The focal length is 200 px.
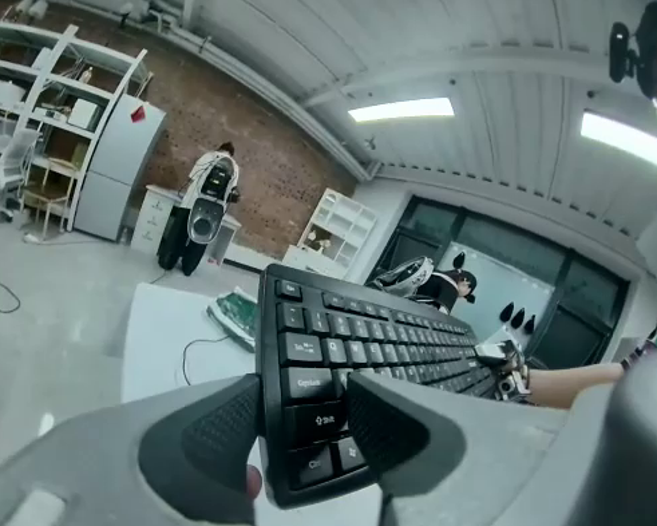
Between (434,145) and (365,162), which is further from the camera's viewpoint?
(365,162)

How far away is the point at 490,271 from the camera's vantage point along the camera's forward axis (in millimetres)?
2547

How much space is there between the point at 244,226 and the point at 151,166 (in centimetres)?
161.2

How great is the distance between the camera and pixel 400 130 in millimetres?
2494

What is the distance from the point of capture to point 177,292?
42.2 cm

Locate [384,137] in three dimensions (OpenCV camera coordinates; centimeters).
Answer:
(89.1, -193.1, 283.2)

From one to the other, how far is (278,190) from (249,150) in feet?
2.612

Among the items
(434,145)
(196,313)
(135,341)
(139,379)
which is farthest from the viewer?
(434,145)

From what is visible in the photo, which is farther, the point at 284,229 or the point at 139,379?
the point at 284,229

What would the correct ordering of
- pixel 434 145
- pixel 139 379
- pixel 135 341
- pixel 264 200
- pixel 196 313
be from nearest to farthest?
1. pixel 139 379
2. pixel 135 341
3. pixel 196 313
4. pixel 434 145
5. pixel 264 200

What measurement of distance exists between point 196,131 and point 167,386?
3.104m

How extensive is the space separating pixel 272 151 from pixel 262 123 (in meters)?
0.449

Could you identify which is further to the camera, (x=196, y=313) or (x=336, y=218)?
(x=336, y=218)

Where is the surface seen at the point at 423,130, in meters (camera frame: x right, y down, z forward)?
(1.247, -1.700, 2.270)

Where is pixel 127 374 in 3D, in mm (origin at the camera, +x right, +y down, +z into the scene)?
(-273, 153, 175)

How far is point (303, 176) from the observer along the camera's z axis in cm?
335.1

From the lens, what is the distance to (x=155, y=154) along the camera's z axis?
1.890 metres

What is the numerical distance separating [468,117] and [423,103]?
65.0 centimetres

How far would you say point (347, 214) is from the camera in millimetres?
3465

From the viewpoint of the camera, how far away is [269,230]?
3.381 meters

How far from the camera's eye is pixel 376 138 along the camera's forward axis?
9.738 feet

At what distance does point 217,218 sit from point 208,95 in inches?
74.60

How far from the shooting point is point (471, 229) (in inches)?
112.07
